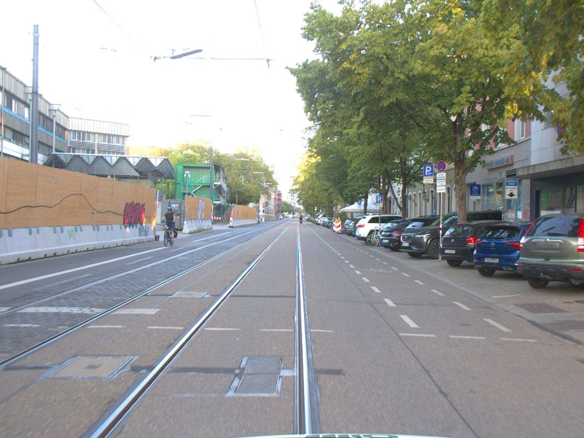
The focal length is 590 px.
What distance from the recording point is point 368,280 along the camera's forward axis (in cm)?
1491

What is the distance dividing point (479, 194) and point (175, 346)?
29711 millimetres

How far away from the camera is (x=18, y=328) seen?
7.99 meters

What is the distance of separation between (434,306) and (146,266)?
9553 mm

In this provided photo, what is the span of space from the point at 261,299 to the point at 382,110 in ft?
43.7

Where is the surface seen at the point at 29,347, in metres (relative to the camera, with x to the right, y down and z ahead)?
(-3.00, 1.40, 6.92)

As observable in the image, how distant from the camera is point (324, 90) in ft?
75.5

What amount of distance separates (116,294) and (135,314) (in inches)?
97.6

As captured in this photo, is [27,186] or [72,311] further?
[27,186]

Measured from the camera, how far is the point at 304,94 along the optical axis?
2279 cm

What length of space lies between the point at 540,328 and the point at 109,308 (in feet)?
22.5

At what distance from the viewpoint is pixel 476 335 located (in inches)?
320

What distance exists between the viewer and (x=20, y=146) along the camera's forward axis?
2870 inches

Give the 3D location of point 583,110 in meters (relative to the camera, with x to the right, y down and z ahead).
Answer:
(6.16, -2.18, 12.16)

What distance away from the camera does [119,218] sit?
2942 centimetres

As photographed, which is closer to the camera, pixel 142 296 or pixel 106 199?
pixel 142 296

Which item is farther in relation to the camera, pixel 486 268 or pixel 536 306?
pixel 486 268

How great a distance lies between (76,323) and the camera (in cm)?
844

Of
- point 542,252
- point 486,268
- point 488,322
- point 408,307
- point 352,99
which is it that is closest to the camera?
point 488,322

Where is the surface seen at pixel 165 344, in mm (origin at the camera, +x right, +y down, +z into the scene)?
(-1512, 1430, 7121)

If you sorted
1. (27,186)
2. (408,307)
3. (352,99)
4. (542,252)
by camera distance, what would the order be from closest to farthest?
(408,307) → (542,252) → (27,186) → (352,99)

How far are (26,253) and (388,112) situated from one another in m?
13.9

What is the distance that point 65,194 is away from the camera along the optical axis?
22.4m
